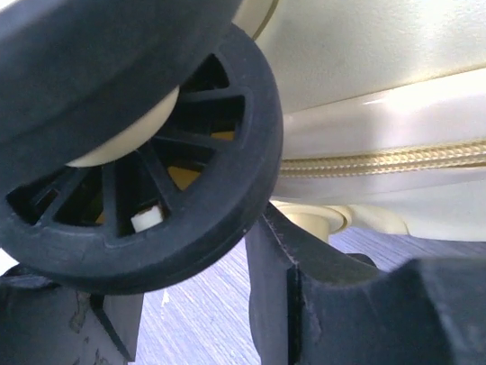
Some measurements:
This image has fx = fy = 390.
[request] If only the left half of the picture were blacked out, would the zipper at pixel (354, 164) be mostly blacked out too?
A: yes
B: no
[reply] B
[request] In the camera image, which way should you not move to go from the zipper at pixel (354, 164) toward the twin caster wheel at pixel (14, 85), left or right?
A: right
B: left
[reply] A
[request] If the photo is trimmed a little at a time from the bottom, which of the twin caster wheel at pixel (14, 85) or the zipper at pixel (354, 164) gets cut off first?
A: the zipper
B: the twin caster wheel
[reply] A
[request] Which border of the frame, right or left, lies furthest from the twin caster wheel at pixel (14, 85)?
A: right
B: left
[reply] A
